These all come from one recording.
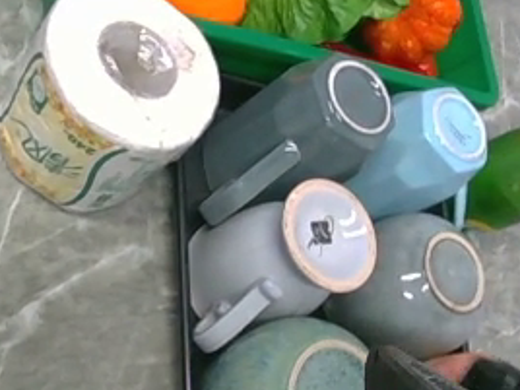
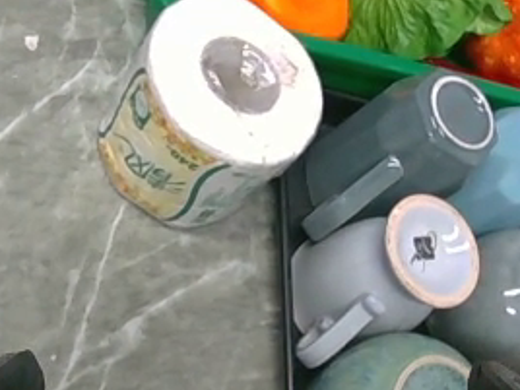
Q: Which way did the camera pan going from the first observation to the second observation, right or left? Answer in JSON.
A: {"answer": "left"}
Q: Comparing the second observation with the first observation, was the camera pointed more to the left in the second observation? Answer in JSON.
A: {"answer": "yes"}
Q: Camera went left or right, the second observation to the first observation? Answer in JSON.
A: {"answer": "right"}
